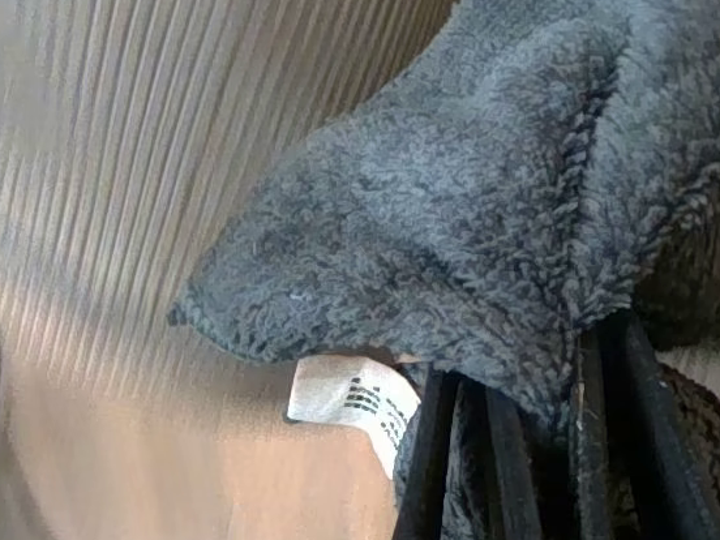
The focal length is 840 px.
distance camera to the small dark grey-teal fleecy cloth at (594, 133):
11.1 cm
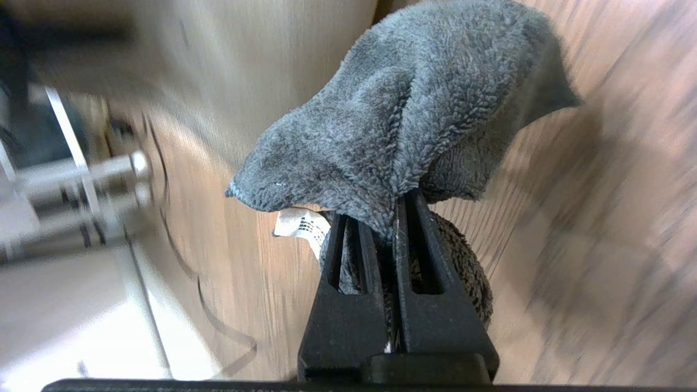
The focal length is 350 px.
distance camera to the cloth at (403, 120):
11.4 cm
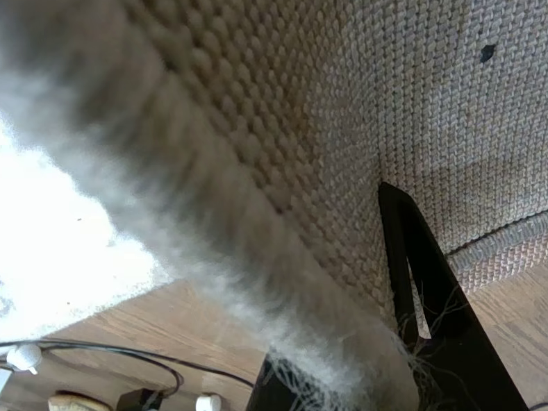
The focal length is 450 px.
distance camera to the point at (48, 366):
89.3 cm
